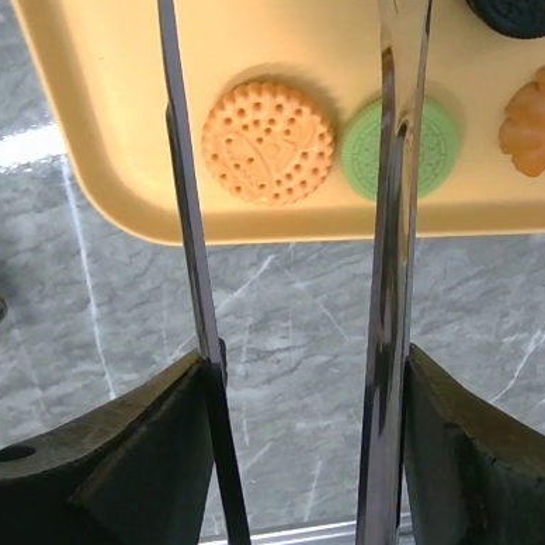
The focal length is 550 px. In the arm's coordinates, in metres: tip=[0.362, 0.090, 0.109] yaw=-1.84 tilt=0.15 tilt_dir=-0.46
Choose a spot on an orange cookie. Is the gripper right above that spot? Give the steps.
Orange cookie: pixel (266, 134)
Going straight down, the gripper lands at: (309, 191)
Offset right in the picture: about -0.015 m
Offset up in the picture: about 0.024 m
Picture right, in the arm's axes = (cos(yaw), sin(yaw)) = (cos(-1.84), sin(-1.84)) = (-0.266, -0.964)
Picture up, in the arm's axes = (-sin(yaw), cos(yaw)) = (0.964, -0.266)
Move = offset right * picture right + offset up * picture up = -0.015 * (-0.266, -0.964) + 0.024 * (0.964, -0.266) = (0.027, 0.008) m
New position = tip + move = (0.362, 0.090) + (0.027, 0.008) = (0.389, 0.098) m
Length of the move = sqrt(0.027^2 + 0.008^2) = 0.028 m
Lined up (within 0.02 m)? 0.028 >= 0.02, so no
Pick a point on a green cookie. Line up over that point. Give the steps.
Green cookie: pixel (360, 150)
Going straight down, the gripper lands at: (309, 191)
Offset right in the picture: about 0.019 m
Offset up in the picture: about 0.015 m
Picture right, in the arm's axes = (cos(yaw), sin(yaw)) = (cos(-1.84), sin(-1.84)) = (-0.266, -0.964)
Picture up, in the arm's axes = (-sin(yaw), cos(yaw)) = (0.964, -0.266)
Move = offset right * picture right + offset up * picture up = 0.019 * (-0.266, -0.964) + 0.015 * (0.964, -0.266) = (0.009, -0.022) m
New position = tip + move = (0.362, 0.090) + (0.009, -0.022) = (0.371, 0.068) m
Length of the move = sqrt(0.009^2 + (-0.022)^2) = 0.024 m
Lined up before the move (within 0.02 m)? 0.024 >= 0.02, so no
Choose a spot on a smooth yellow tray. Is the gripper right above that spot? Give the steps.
Smooth yellow tray: pixel (287, 14)
Going straight down, the gripper lands at: (309, 191)
Offset right in the picture: about -0.006 m
Offset up in the picture: about 0.060 m
Picture right, in the arm's axes = (cos(yaw), sin(yaw)) = (cos(-1.84), sin(-1.84)) = (-0.266, -0.964)
Picture up, in the arm's axes = (-sin(yaw), cos(yaw)) = (0.964, -0.266)
Move = offset right * picture right + offset up * picture up = -0.006 * (-0.266, -0.964) + 0.060 * (0.964, -0.266) = (0.059, -0.010) m
New position = tip + move = (0.362, 0.090) + (0.059, -0.010) = (0.421, 0.080) m
Length of the move = sqrt(0.059^2 + (-0.010)^2) = 0.060 m
Lined up (within 0.02 m)? 0.060 >= 0.02, so no
